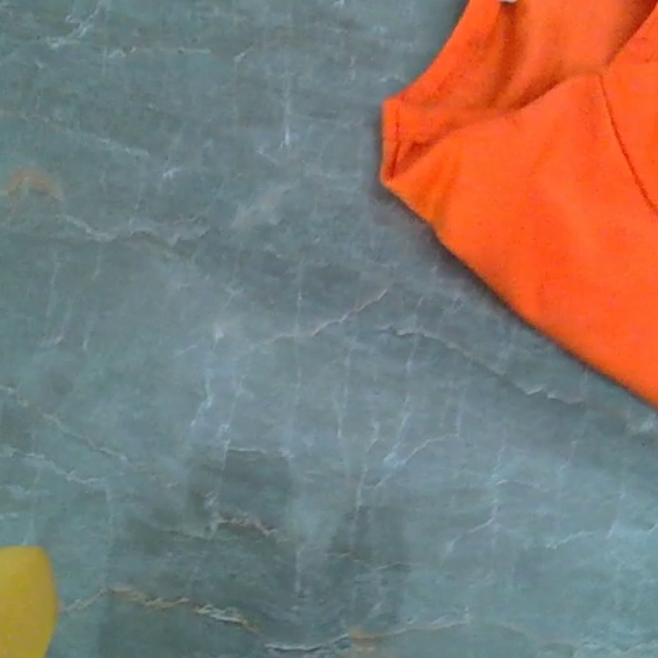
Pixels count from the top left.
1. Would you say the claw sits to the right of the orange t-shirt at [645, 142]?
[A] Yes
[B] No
[B] No
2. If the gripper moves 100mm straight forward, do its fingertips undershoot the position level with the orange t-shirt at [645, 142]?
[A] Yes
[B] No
[A] Yes
